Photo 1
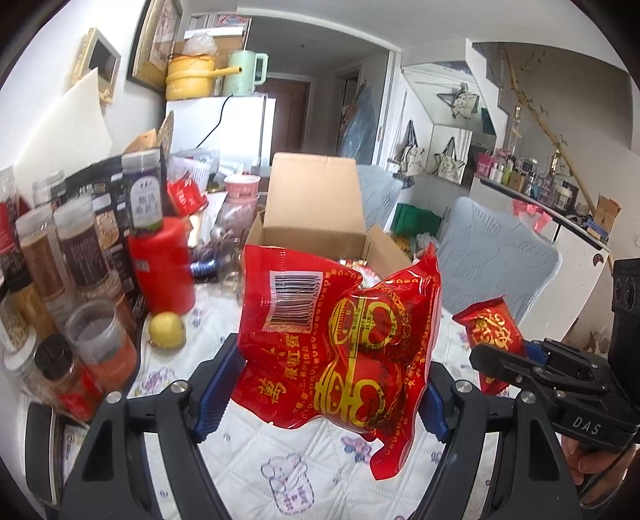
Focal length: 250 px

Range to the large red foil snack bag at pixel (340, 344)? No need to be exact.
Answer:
about 4 inches
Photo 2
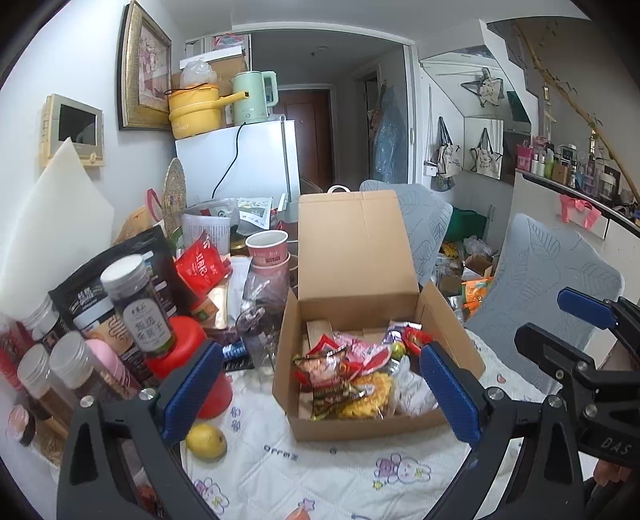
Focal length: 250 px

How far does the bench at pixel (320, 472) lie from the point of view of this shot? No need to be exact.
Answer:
about 10 inches
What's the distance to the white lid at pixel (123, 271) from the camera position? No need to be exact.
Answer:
about 8 inches
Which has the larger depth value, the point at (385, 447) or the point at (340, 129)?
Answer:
the point at (340, 129)
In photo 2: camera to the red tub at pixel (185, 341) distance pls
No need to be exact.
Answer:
about 11 inches
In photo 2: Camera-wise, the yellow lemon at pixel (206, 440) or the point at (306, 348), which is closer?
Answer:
the yellow lemon at pixel (206, 440)
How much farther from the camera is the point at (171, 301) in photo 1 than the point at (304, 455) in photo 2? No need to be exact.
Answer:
3 inches
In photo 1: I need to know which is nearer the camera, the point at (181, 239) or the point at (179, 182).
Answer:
the point at (181, 239)
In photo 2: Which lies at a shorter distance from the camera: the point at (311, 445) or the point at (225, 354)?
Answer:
the point at (311, 445)
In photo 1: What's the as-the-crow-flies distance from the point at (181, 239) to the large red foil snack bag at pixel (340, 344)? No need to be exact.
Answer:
about 13 inches
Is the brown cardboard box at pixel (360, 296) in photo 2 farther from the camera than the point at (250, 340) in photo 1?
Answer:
yes
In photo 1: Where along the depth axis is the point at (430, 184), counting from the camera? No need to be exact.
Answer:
about 87 inches
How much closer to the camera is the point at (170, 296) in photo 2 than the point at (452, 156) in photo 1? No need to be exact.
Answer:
70 inches
